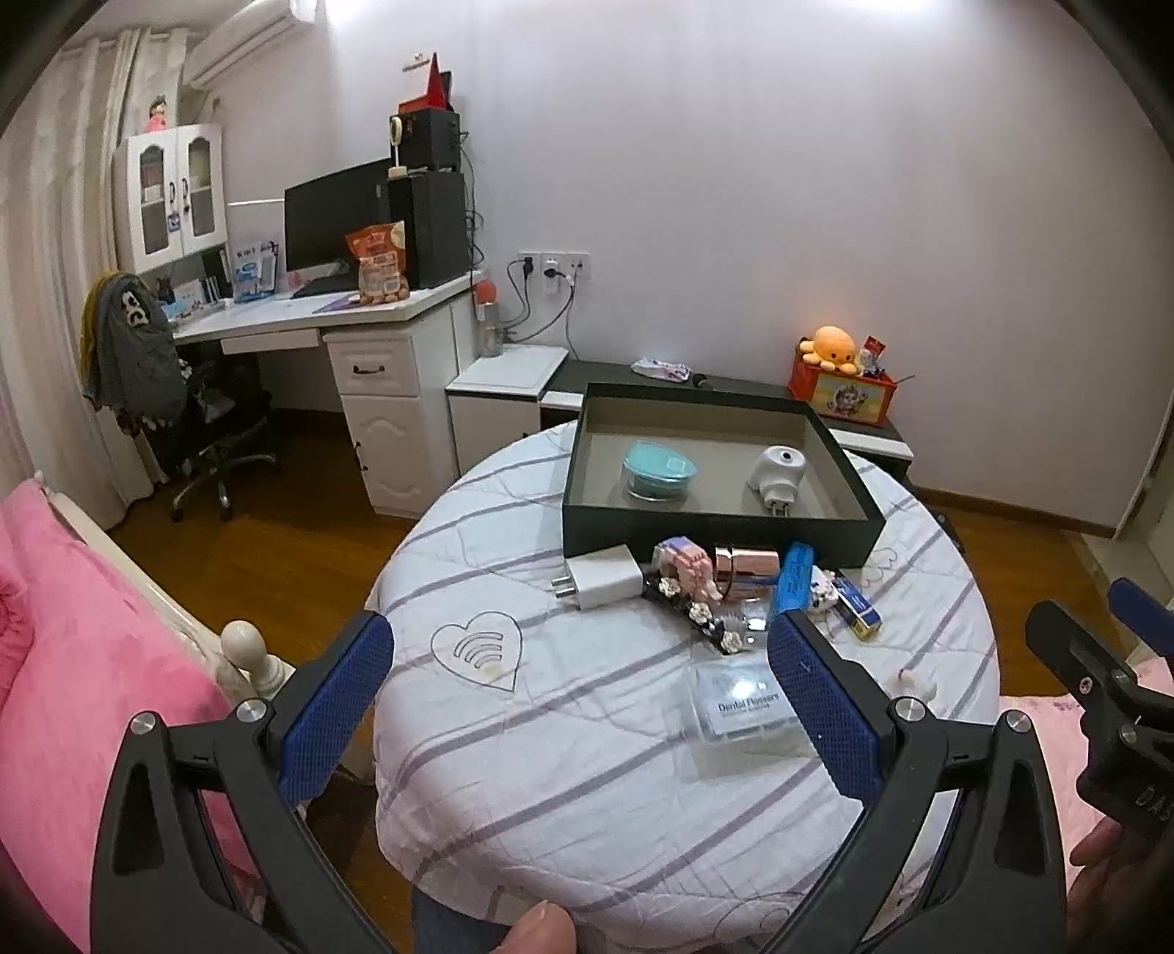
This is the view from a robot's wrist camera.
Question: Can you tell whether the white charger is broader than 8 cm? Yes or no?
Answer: No

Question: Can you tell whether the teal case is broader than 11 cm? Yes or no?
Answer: No

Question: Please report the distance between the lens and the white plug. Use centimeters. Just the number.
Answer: 39.8

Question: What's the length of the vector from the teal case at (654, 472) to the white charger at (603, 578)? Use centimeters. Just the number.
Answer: 12.8

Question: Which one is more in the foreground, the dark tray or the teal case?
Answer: dark tray

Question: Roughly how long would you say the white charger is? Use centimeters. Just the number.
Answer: 6.9

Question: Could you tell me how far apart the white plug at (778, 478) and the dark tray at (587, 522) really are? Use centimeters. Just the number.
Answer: 19.3

